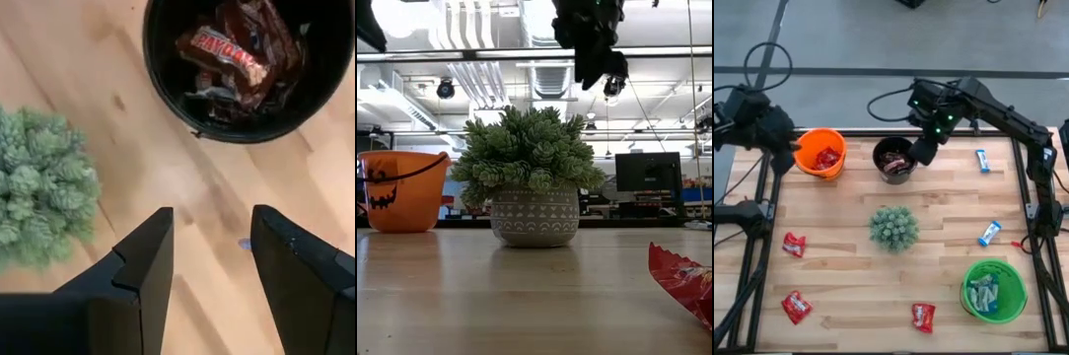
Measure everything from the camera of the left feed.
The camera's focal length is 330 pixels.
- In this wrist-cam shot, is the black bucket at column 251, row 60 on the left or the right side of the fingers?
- right
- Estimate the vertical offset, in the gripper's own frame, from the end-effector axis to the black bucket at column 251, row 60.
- up by 0.046 meters
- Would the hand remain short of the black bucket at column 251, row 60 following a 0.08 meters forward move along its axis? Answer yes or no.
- yes
